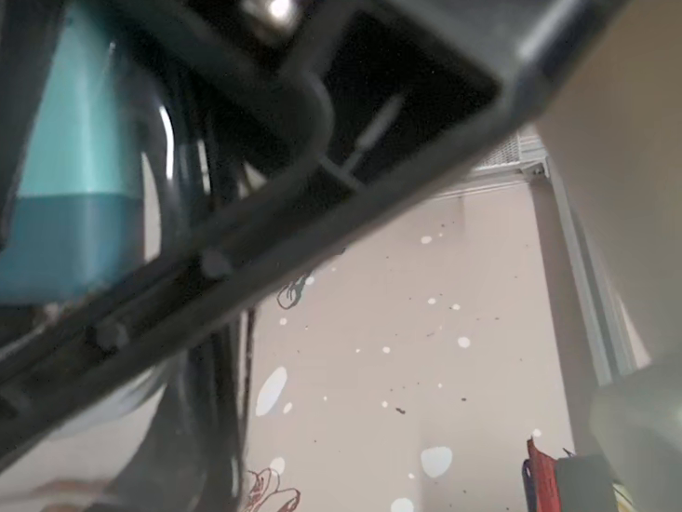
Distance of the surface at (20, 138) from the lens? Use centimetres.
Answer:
6.7
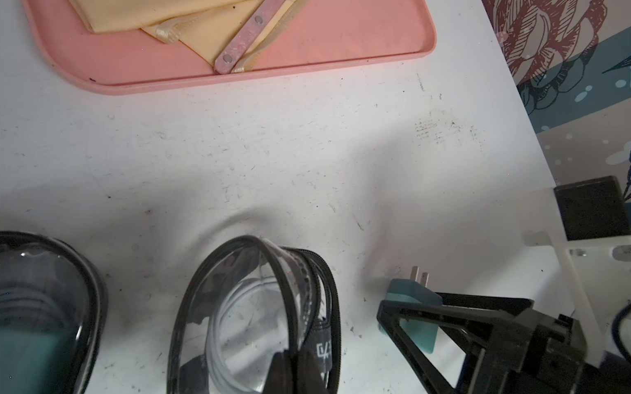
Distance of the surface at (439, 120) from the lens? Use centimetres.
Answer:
34.3
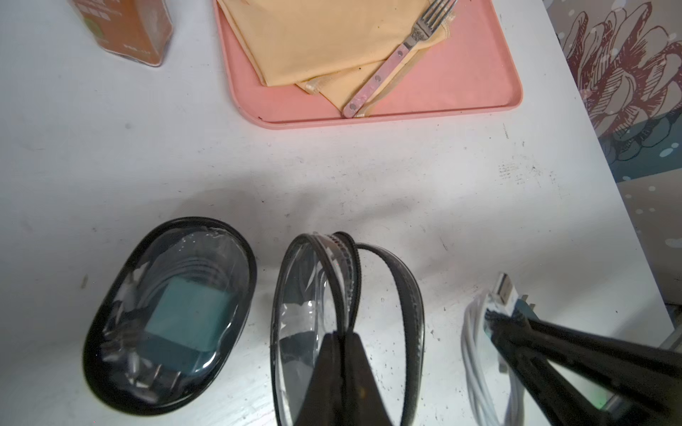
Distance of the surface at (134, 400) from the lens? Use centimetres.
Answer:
12.6
